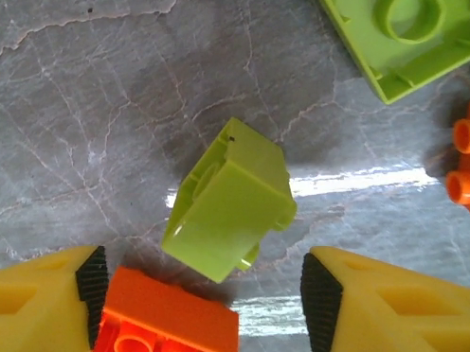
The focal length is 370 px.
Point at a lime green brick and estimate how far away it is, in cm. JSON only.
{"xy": [227, 211], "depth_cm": 9.0}
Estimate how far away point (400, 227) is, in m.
0.12
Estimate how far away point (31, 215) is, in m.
0.14
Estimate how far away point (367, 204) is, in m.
0.12
